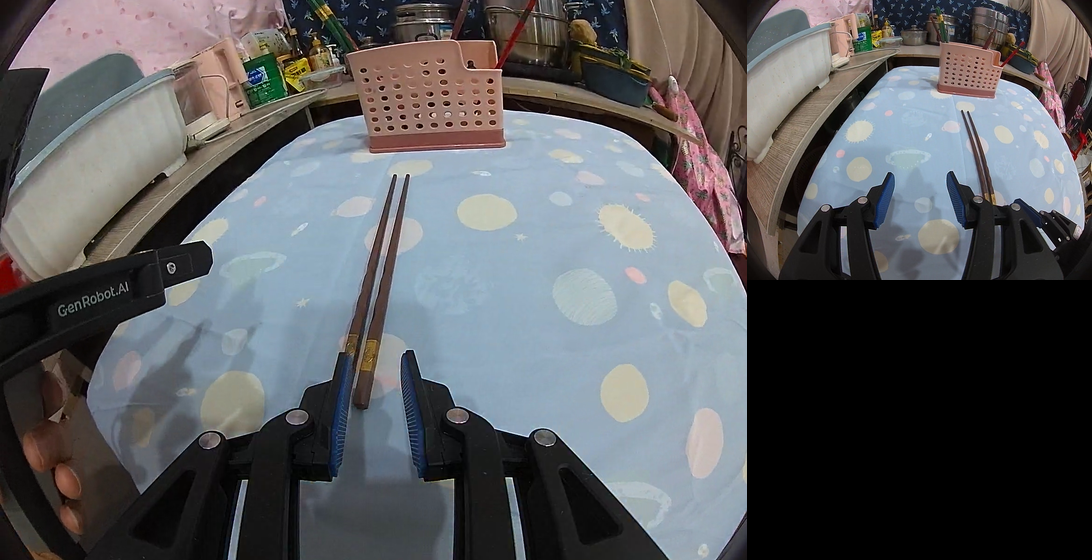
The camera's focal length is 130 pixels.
Straight-line distance, the cluttered kitchen counter @ (818, 107) to the surface at (900, 80): 277 mm.
The distance between the lens and the surface at (1007, 183) is 182 mm.
The real-world distance between the surface at (1007, 183) and the surface at (941, 238) is approximately 140 mm.
Relative to the camera, the surface at (900, 80) is deeper than the cluttered kitchen counter @ (818, 107) by 194 mm.
